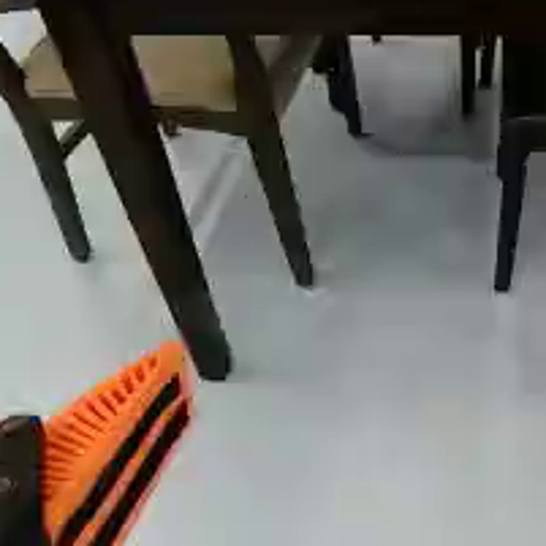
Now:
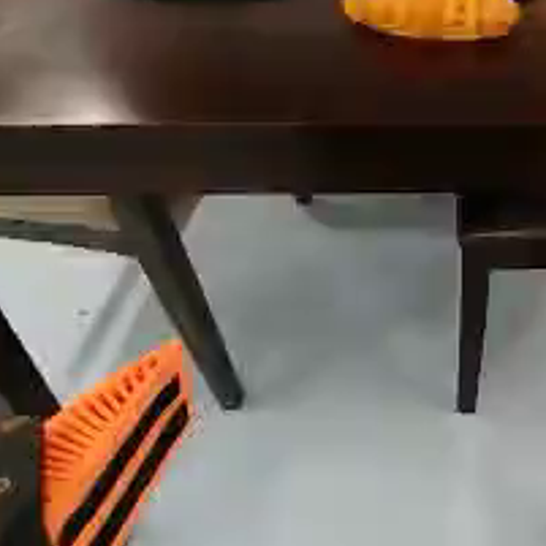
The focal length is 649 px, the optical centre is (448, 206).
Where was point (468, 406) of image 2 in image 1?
[504, 283]
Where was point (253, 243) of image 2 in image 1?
[325, 161]
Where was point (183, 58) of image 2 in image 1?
out of view
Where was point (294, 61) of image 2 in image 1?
out of view
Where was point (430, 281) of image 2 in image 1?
[471, 193]
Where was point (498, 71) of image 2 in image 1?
out of view
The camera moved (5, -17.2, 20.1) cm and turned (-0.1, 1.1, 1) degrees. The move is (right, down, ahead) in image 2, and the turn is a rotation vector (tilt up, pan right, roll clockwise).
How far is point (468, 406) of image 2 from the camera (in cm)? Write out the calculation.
Same point in image 1: (504, 283)
Lens distortion: small
Without the rotation = (504, 283) rotated by (0.1, -1.1, -1) degrees = (493, 281)
Shift in y = 281 - 406 = -125 px
Pixels from centre = 281 - 206 = 75 px
Depth = (focal length · move down - pixels from centre · move ahead) / shift = (649 · (-17.2) - 75 · 20.1) / (-125) = (-11162.8 - 1507.5) / (-125) = -12670.3 / (-125) = 101.4 cm
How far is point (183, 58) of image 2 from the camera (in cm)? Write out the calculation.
Same point in image 1: out of view, so can't triangulate
Depth ≈ 49.6 cm
